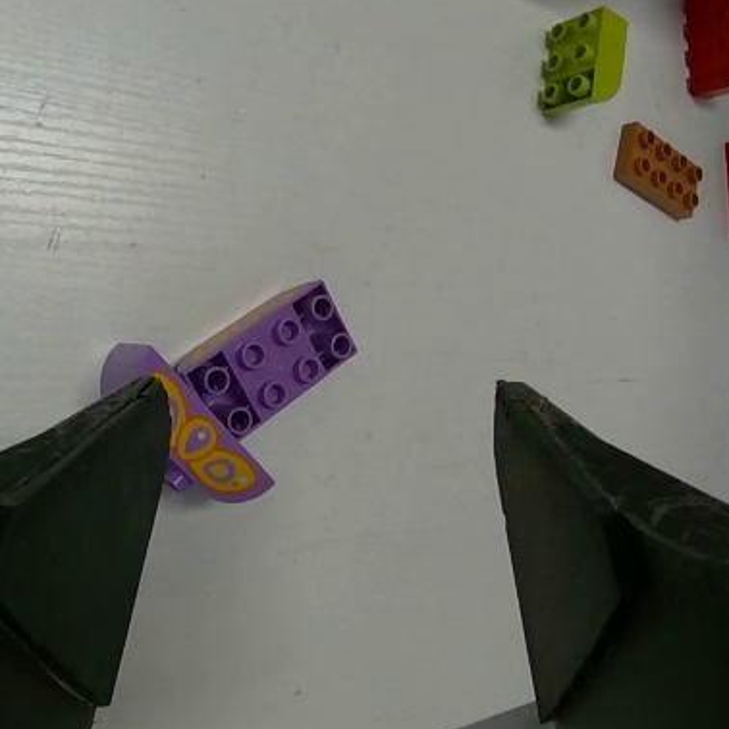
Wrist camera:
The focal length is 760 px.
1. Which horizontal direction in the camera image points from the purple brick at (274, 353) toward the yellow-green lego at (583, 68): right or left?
right
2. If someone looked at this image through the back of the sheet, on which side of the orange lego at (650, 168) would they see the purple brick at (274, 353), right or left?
right
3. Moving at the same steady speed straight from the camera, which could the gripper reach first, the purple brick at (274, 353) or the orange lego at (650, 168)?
the purple brick
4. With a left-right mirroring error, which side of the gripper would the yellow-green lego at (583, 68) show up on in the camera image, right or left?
left
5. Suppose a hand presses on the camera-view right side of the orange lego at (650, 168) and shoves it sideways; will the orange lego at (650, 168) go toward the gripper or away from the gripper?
toward the gripper
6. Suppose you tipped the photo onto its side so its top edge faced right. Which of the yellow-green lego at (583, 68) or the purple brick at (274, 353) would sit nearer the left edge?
the purple brick
